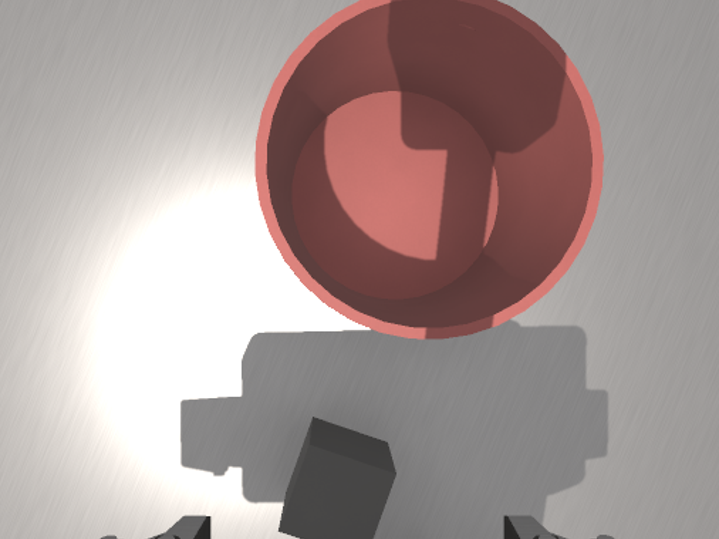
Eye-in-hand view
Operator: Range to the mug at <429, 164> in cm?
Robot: The distance between the lens and the mug at <429, 164> is 23.2 cm.
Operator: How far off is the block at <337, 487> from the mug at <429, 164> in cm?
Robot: The direct distance between the mug at <429, 164> and the block at <337, 487> works out to 13.1 cm.
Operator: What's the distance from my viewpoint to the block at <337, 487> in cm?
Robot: The camera's distance to the block at <337, 487> comes out to 20.4 cm.
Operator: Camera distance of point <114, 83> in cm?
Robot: Relative to the camera, point <114, 83> sits at a depth of 22.9 cm.
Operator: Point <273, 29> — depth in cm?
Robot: From the viewpoint of this photo, point <273, 29> is 23.1 cm away.
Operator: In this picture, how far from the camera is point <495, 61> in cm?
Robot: Along the camera's viewing axis, point <495, 61> is 17.2 cm out.
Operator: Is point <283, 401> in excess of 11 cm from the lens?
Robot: yep
